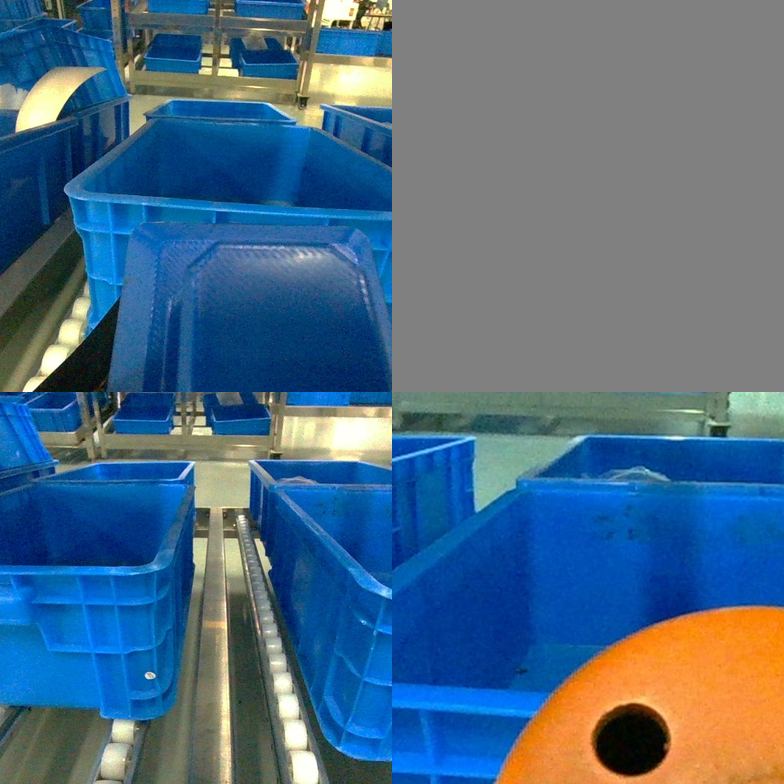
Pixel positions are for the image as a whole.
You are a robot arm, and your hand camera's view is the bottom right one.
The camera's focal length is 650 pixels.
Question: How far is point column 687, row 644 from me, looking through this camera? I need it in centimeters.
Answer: ~7.9 centimeters

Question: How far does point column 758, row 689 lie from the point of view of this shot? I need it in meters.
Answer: ~0.072 meters

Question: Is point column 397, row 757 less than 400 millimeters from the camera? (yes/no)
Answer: yes

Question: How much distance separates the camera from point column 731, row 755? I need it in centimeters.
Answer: ~6.7 centimeters

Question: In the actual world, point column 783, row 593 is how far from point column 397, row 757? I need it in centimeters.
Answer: ~46.1 centimeters

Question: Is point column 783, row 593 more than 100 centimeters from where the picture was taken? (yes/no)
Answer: no

